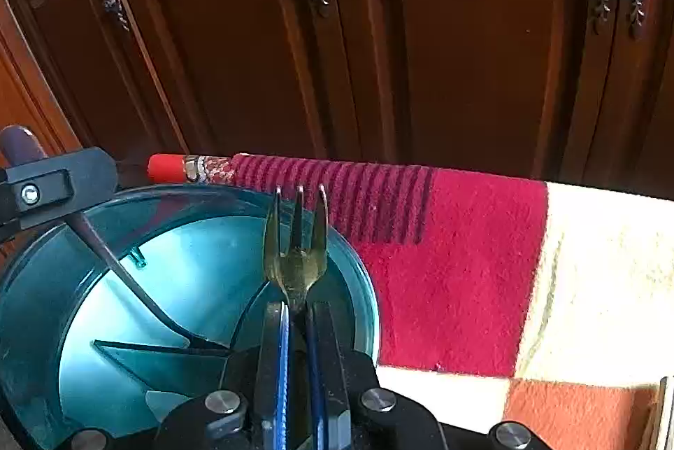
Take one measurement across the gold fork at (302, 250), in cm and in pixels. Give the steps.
True size: about 2.0 cm
Endpoints: (263, 250), (326, 250)
Apparent size = 326 - 263 = 63 px
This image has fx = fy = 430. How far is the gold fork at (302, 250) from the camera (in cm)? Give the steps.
Depth = focal length * true size / apparent size = 430 * 2.0 / 63 = 13.7 cm
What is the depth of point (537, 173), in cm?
64.2
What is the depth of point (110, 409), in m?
0.144
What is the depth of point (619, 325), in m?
0.179
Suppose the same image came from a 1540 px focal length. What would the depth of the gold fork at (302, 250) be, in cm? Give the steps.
Depth = focal length * true size / apparent size = 1540 * 2.0 / 63 = 48.9 cm
